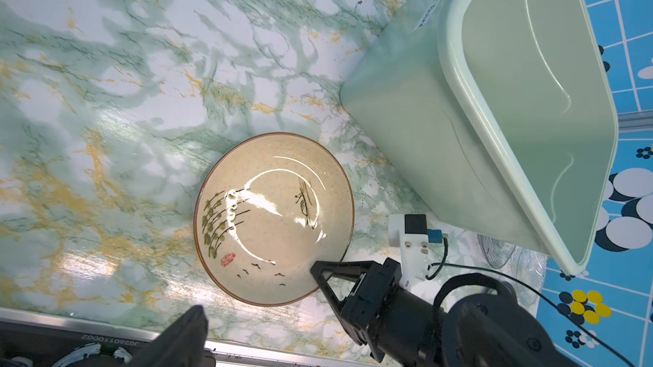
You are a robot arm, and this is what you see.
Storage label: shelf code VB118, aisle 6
(1) How far ahead, along the approach direction, is the plastic bin at (444, 124) from the gripper fingers (cm)?
Solution: 17.7cm
(2) From the hand camera, give the plastic bin at (444, 124)'s vertical offset from the gripper centerline. Use cm.
Solution: up by 1.6cm
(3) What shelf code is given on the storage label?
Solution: The shelf code is VB118.
(4) gripper to the plastic bin at (444, 124): go left or go right?
Solution: right
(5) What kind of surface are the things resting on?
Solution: They are on a glossy countertop with a marbled pattern in white, green and yellow.
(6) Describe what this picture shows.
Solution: A black robotic gripper reaches toward a round beige dish with painted decorations on a marbled counter, next to a pale green plastic container and a blue tiled wall.
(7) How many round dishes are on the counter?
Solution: There is one round dish on the counter.
